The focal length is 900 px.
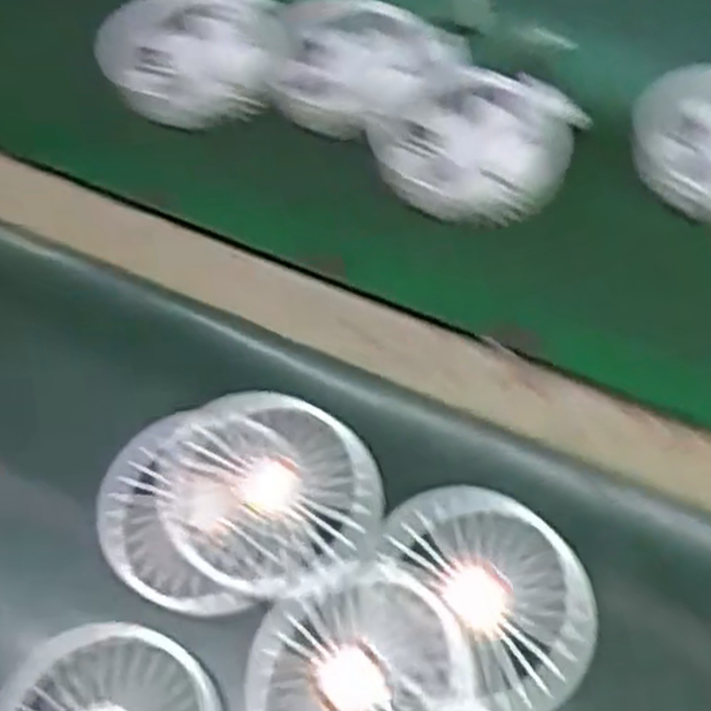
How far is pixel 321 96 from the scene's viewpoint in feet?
1.693

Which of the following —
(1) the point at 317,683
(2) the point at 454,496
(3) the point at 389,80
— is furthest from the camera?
(3) the point at 389,80

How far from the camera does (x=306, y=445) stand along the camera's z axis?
0.414m

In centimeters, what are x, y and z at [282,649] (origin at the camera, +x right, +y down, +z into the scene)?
(-2.9, 12.0, 37.4)

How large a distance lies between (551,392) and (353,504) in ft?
0.356

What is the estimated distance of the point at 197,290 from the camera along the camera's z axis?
47.7cm

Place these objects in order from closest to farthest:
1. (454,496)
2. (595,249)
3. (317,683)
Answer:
(317,683), (454,496), (595,249)

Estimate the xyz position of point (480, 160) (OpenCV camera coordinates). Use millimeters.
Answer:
(70, -109, 498)

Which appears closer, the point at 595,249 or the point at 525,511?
the point at 525,511

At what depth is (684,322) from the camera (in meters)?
0.457

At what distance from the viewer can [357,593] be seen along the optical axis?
1.240 ft

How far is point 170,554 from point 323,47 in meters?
0.311

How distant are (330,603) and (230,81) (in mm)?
323

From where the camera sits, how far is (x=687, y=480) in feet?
1.281

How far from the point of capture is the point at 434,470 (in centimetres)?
40.7

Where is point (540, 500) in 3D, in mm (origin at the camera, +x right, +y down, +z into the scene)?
(81, 62, 390)

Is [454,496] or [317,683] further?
[454,496]

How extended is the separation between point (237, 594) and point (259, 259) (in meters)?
0.182

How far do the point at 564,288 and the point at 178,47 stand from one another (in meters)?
0.280

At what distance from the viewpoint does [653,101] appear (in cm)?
48.3

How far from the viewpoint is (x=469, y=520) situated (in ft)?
1.298

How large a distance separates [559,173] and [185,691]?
31.8cm
